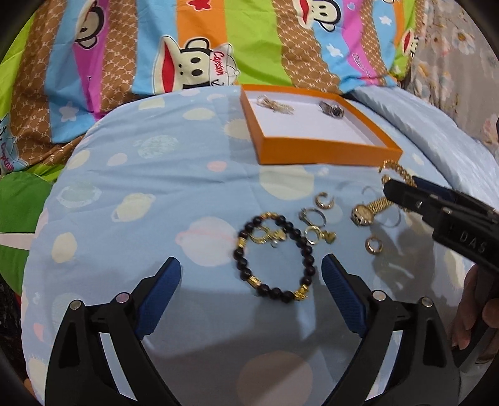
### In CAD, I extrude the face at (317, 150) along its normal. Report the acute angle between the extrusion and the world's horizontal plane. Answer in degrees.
2 deg.

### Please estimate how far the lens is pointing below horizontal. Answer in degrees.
51 deg.

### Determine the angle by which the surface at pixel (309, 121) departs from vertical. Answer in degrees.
89 deg.

